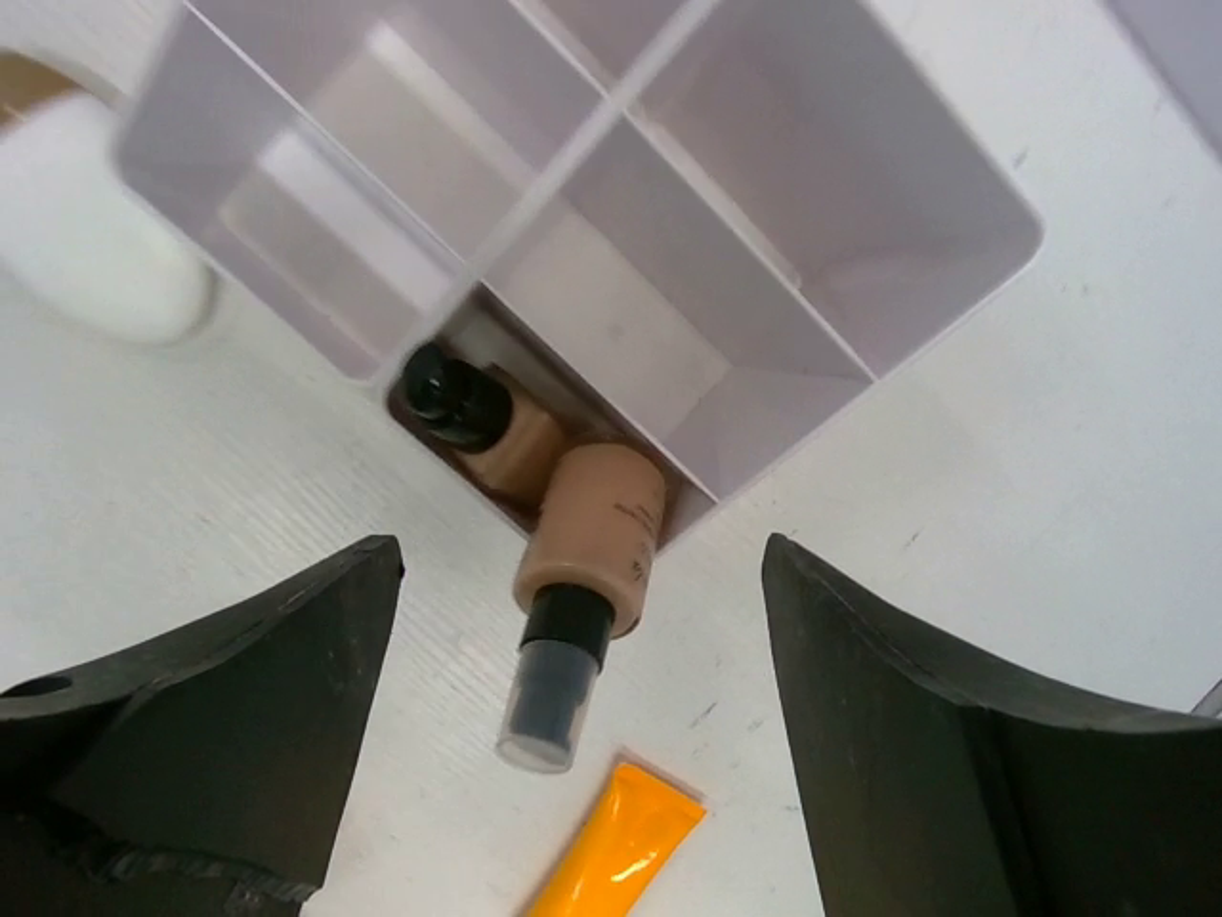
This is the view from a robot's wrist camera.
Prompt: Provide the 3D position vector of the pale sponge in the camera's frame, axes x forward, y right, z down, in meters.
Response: [0.246, -0.176, -0.075]

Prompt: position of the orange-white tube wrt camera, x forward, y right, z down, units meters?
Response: [0.313, 0.013, 0.147]

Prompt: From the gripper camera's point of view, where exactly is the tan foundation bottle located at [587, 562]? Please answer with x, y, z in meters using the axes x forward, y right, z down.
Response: [0.195, -0.006, 0.024]

